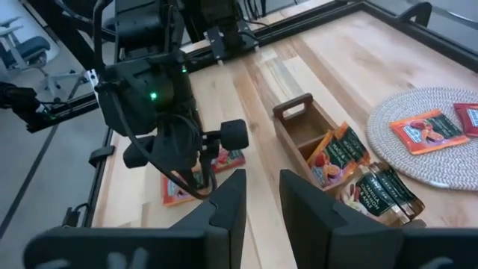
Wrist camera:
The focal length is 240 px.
Prompt: Suppose you drive the end effector forward by 0.1 metres. Would you still come up short of the red sachet at (465, 109)? (Y/N)
Response: Y.

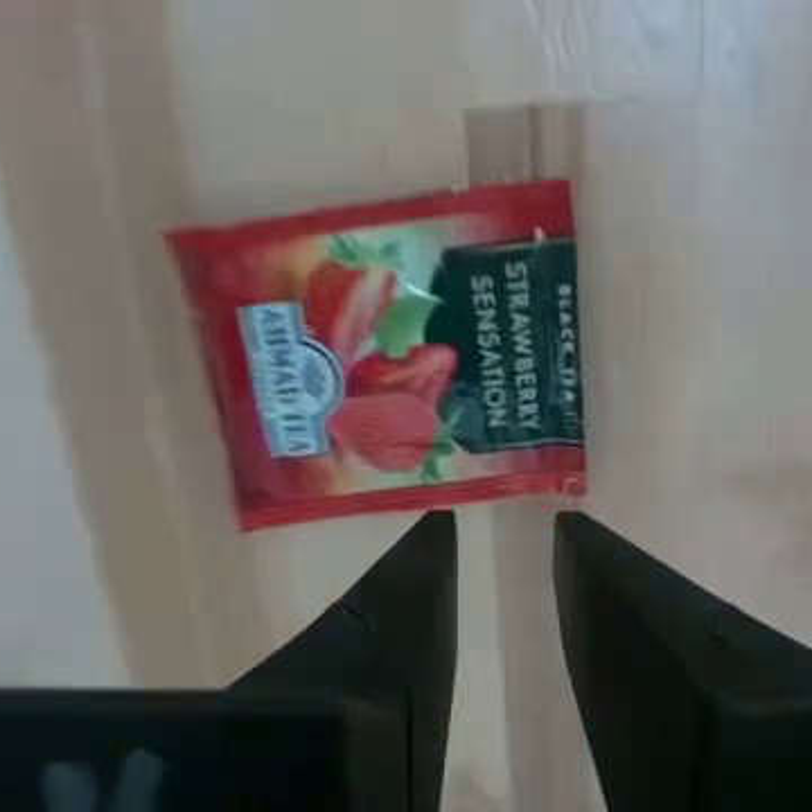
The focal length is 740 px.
Prompt: Suppose you drive the end effector forward by 0.03 metres. Would you still come up short of the strawberry tea sachet? (Y/N)
Response: Y.

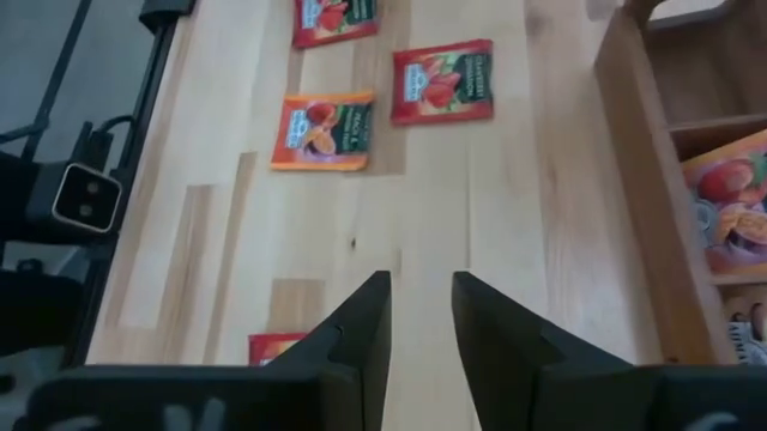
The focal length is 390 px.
Prompt: Suppose you drive the end effector forward by 0.1 metres. Would you still come up short of the red tea sachet at (444, 93)? (Y/N)
Response: Y.

